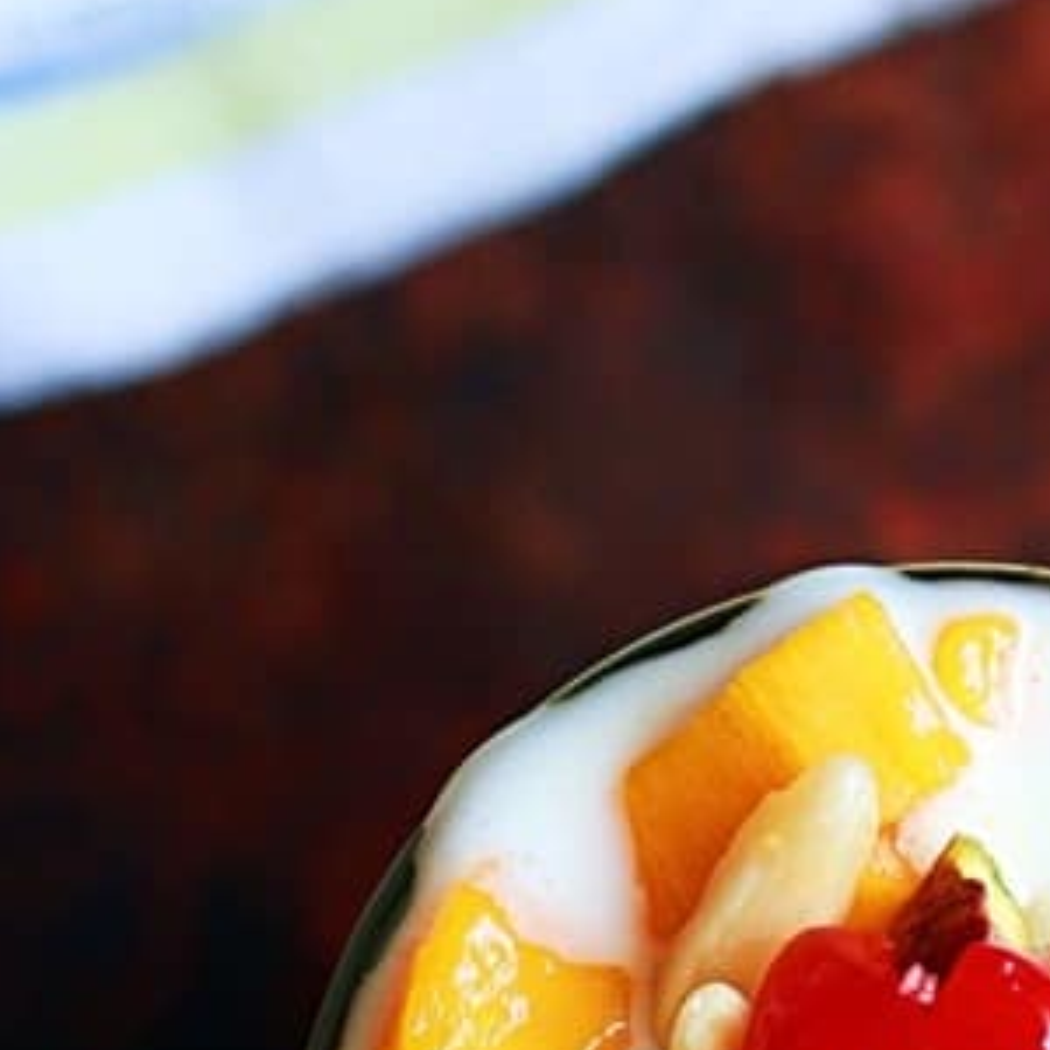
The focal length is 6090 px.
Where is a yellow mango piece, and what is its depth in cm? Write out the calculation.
Position in the image: (785, 736)
Edges: (631, 841), (915, 663)
Size in pixels = sqrt((915 - 631)^2 + (841 - 663)^2) = 335 px
True size ≈ 2.0 cm
Depth = focal length * true size / size in pixels = 6090 * 2.0 / 335 = 36.4 cm
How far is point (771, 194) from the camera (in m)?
0.46
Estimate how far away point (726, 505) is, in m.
0.45
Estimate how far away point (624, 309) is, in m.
0.45
